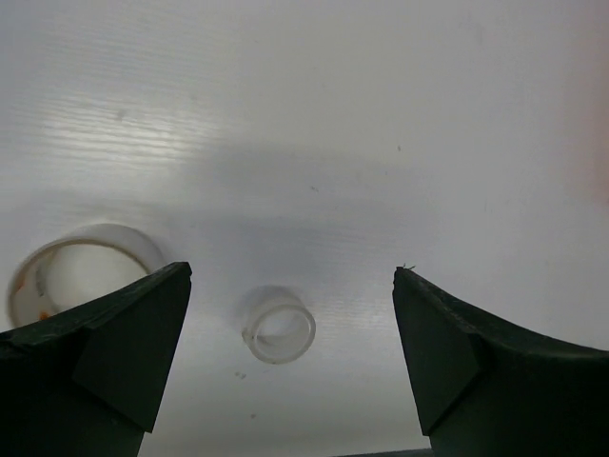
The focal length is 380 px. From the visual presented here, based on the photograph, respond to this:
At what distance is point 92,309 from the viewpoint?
9.4cm

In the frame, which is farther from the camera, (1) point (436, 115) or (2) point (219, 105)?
(1) point (436, 115)

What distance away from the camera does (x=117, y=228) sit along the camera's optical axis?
0.25m

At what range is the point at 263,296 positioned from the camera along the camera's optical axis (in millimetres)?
293

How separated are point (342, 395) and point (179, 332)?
231 millimetres

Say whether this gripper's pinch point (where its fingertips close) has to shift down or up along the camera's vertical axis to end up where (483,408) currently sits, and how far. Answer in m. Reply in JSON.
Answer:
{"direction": "down", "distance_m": 0.018}

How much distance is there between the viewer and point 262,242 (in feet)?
0.94

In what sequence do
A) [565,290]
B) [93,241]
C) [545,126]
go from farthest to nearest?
1. [565,290]
2. [545,126]
3. [93,241]

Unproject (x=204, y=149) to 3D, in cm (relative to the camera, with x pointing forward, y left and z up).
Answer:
(26.2, 7.1, 5.8)

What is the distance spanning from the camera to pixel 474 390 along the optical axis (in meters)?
0.08

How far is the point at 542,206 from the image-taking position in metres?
0.35

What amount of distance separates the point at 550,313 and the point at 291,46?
1.157ft

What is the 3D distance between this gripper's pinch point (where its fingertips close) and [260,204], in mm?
138

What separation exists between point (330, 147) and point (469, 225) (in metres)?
0.15

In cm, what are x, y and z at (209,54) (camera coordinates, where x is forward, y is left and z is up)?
(25.3, 6.4, 12.1)

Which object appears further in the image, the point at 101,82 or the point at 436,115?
the point at 436,115

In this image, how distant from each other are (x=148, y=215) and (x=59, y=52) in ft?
0.37

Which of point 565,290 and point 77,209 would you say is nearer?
point 77,209

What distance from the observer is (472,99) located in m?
0.31

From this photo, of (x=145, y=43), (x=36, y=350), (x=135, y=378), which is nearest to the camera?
(x=36, y=350)

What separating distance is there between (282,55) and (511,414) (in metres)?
0.26

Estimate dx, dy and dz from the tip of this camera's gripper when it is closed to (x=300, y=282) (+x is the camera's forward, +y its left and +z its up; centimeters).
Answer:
(14.9, -0.3, -2.3)

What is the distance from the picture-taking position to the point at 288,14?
0.856 ft

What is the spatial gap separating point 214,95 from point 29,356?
22.7 centimetres

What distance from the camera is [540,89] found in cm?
32.4

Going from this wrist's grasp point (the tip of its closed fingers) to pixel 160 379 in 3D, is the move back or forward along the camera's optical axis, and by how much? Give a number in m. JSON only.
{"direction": "back", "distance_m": 0.029}

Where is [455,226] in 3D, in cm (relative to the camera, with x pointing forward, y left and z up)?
(32.6, -13.2, 0.5)
